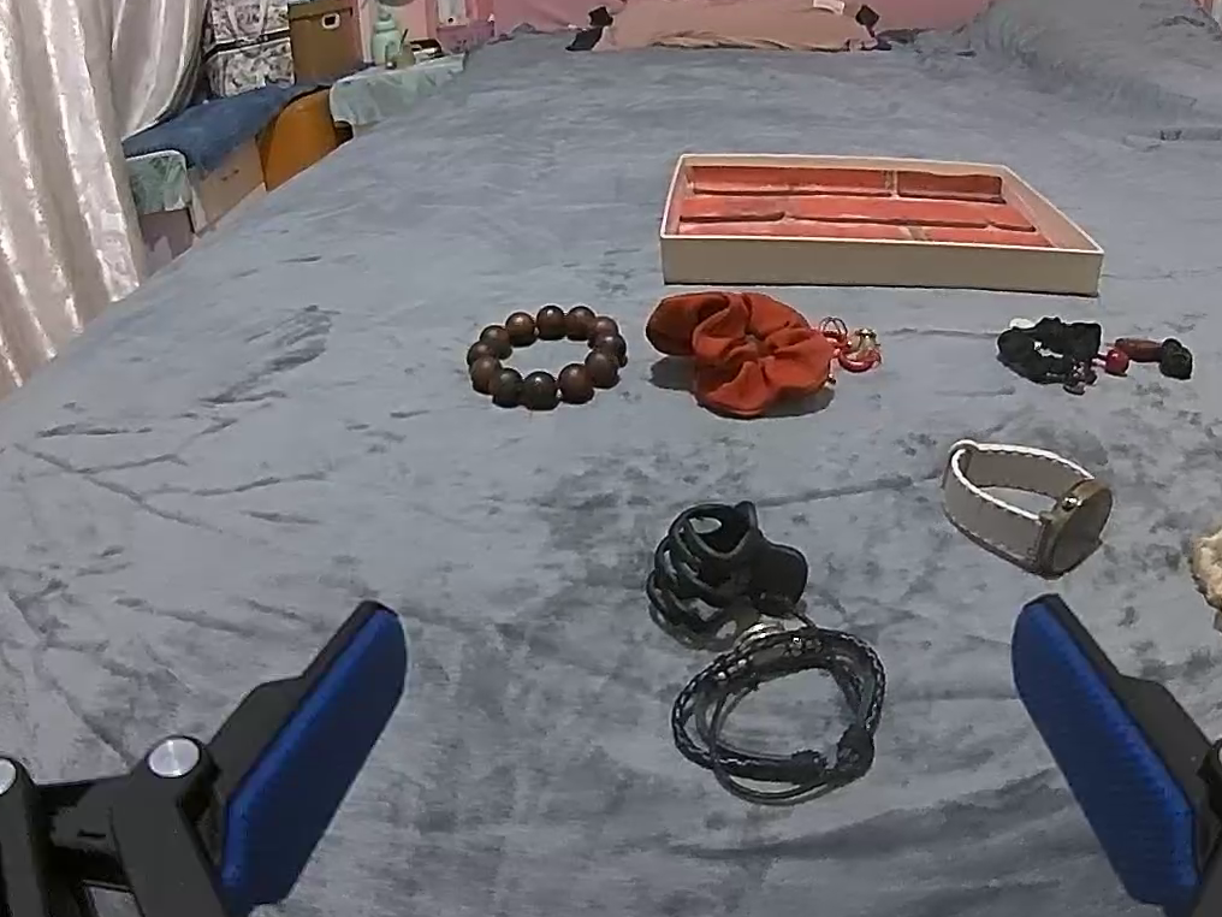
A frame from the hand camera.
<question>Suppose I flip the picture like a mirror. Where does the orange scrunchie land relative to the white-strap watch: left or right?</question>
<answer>right</answer>
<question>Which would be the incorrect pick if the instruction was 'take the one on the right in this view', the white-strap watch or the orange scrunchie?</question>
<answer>the orange scrunchie</answer>
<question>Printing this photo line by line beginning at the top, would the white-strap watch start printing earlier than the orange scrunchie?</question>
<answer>no</answer>
